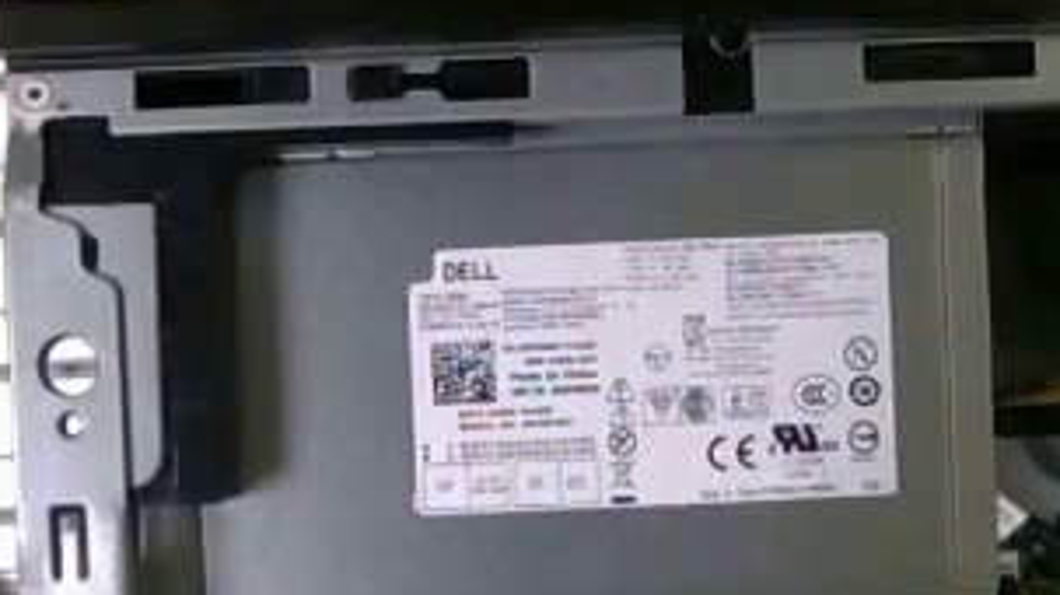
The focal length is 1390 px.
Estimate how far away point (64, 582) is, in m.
0.208
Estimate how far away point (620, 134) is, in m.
0.220
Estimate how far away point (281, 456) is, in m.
0.223
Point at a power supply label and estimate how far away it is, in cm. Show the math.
Location: (694, 369)
Edges: (416, 385), (891, 363)
Apparent span = sqrt((891 - 416)^2 + (385 - 363)^2) = 476 px
Real span: about 7.7 cm
Depth = focal length * real span / apparent span = 1390 * 7.7 / 476 = 22.5 cm
